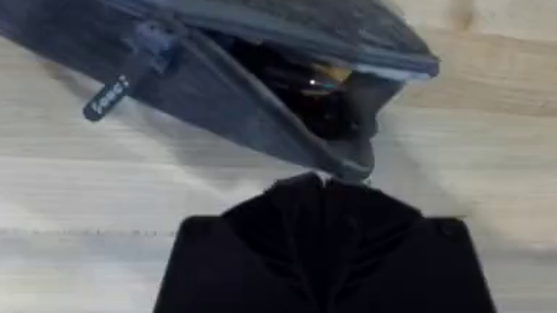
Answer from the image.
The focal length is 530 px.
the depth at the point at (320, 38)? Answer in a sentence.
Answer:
The point at (320, 38) lies at roughly 0.182 m from the camera.
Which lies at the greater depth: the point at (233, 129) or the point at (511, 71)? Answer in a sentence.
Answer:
Between the point at (511, 71) and the point at (233, 129), the one that lies farther from the camera is the point at (511, 71).
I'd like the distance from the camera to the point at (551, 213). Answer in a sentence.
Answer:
From the viewpoint of this photo, the point at (551, 213) is 0.346 m away.
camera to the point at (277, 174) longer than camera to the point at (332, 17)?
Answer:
Yep.
